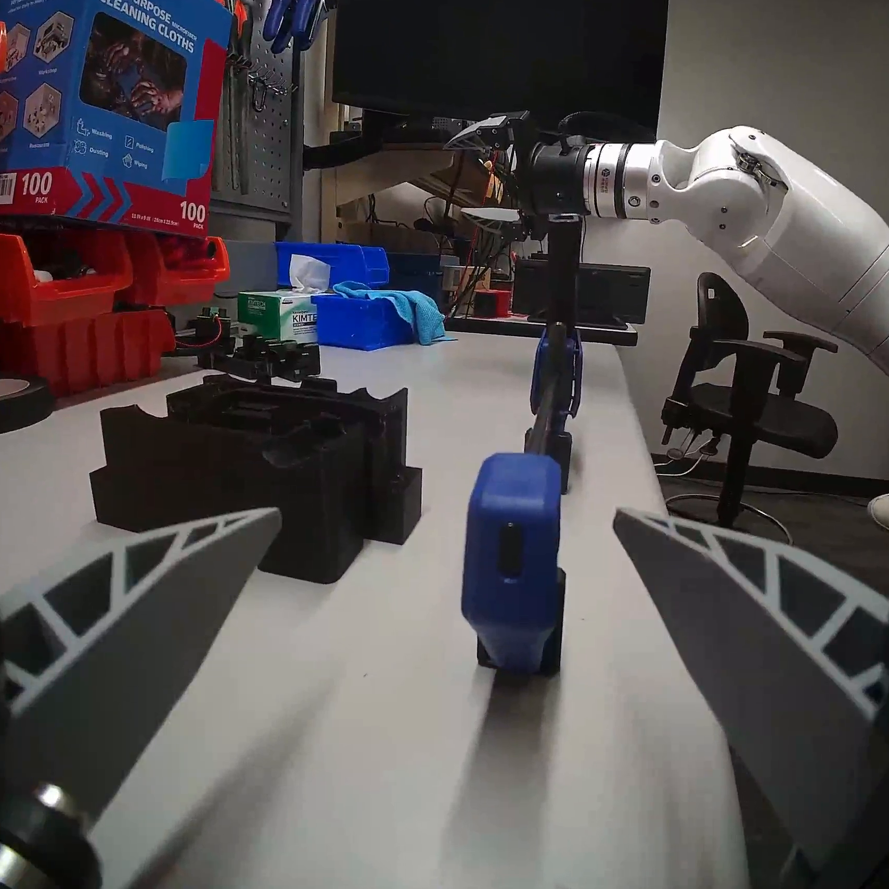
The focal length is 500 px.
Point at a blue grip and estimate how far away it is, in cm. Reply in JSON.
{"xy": [509, 594], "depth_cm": 11.0}
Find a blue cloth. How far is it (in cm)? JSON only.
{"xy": [416, 307], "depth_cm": 80.5}
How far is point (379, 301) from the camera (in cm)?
74.9
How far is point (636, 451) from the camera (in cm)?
38.5
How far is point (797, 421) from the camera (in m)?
1.421
